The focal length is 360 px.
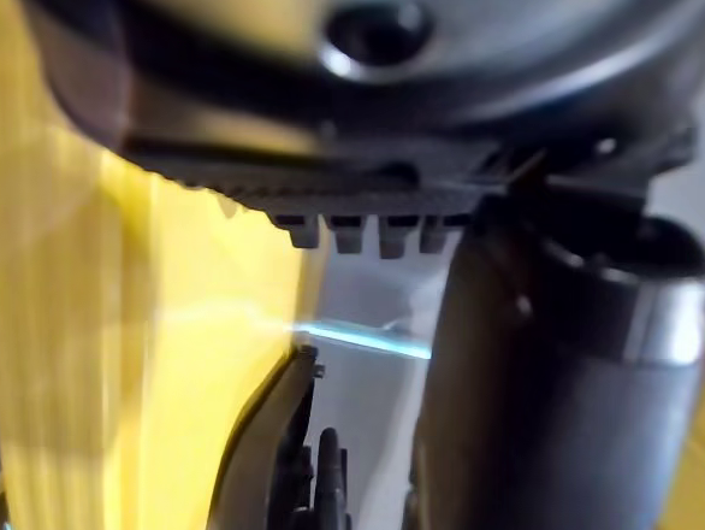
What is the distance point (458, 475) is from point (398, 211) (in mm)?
53

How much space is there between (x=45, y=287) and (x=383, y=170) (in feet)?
0.35

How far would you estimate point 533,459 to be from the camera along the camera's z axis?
4.9 cm

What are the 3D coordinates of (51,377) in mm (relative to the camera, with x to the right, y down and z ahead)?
(-96, 36, 118)

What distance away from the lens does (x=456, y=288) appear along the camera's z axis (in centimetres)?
6.3

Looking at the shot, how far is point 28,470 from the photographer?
5.17 inches

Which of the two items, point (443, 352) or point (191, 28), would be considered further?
point (443, 352)

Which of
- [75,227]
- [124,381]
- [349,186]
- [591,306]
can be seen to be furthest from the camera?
[124,381]

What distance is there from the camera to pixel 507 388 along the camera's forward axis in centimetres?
5.1

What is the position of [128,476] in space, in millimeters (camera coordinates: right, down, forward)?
(-86, 81, 139)

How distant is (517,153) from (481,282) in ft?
0.07

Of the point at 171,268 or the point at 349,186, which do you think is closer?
the point at 349,186

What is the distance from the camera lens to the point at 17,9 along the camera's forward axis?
0.09 metres

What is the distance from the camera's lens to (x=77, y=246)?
0.341ft

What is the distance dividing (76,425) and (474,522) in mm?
132

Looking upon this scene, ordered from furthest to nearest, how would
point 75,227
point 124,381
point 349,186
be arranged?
point 124,381 > point 75,227 > point 349,186

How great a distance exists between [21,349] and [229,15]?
128 millimetres

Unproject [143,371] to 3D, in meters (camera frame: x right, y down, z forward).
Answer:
(-0.075, 0.038, 0.132)

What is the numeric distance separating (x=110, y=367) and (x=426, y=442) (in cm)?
10.4

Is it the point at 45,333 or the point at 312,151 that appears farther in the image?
the point at 45,333

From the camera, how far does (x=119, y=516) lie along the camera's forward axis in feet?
0.47

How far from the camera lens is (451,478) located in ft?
0.21

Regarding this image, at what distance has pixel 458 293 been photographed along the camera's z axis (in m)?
0.06
